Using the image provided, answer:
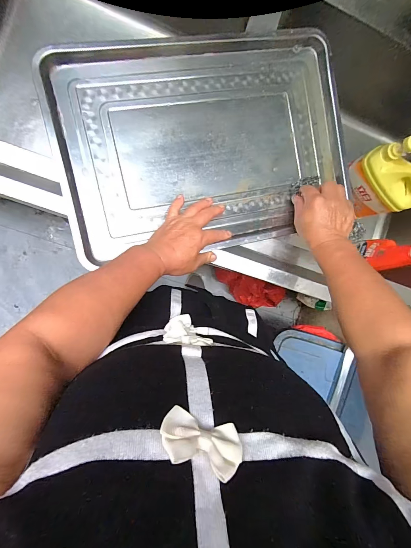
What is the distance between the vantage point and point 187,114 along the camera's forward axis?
0.46 m

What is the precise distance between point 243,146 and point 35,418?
0.47 m

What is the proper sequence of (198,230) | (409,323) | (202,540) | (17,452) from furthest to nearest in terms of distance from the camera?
(198,230) → (409,323) → (17,452) → (202,540)

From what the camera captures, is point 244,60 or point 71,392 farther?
point 244,60

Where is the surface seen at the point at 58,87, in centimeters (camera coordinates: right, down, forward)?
(-22.0, -27.8, 41.1)

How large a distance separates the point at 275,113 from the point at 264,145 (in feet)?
0.20

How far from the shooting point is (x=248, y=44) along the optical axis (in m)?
0.47

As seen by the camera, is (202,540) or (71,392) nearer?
(202,540)

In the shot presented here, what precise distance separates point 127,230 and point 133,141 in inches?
5.58

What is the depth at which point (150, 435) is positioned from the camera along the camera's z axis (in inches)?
6.39

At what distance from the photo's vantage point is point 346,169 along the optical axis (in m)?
0.50

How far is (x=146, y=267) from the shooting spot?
0.36m

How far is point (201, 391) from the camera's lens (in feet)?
0.65

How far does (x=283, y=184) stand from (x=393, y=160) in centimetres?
25.2

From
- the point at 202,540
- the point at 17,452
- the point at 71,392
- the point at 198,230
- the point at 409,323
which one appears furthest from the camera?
the point at 198,230

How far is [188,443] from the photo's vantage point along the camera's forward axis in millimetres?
155

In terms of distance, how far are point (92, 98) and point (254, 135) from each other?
27.0cm

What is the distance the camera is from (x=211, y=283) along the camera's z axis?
4.235ft

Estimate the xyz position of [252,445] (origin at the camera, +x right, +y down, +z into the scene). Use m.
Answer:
(0.029, 0.107, 0.172)

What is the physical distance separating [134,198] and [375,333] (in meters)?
0.38

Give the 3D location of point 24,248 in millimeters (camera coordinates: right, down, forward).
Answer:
(-786, -113, 1197)

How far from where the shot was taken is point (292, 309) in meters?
1.38

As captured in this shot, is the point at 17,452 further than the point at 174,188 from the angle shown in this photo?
No
